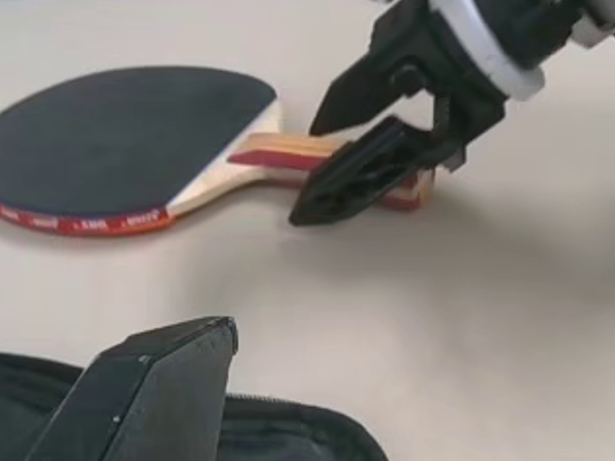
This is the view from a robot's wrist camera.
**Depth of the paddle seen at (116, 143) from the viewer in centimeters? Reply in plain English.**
The scene depth at the paddle seen at (116, 143) is 42.8 cm.

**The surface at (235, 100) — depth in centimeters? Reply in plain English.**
Looking through the camera, the surface at (235, 100) is about 44.9 cm away.

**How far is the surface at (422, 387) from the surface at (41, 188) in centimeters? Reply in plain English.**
The estimated distance from the surface at (41, 188) to the surface at (422, 387) is 22.2 cm.

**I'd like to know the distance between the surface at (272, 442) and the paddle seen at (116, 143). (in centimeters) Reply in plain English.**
Between the surface at (272, 442) and the paddle seen at (116, 143), the distance is 22.2 cm.

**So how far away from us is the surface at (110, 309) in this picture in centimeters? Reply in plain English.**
The z-distance from the camera to the surface at (110, 309) is 33.9 cm.

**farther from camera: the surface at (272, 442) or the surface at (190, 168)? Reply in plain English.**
Of the surface at (272, 442) and the surface at (190, 168), the more remote from the camera is the surface at (190, 168).

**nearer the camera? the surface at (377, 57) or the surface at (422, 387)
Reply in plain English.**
When the surface at (377, 57) and the surface at (422, 387) are compared by distance to the camera, the closer is the surface at (422, 387).

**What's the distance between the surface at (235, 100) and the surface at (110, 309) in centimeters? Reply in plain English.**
The straight-line distance between the surface at (235, 100) and the surface at (110, 309) is 15.9 cm.

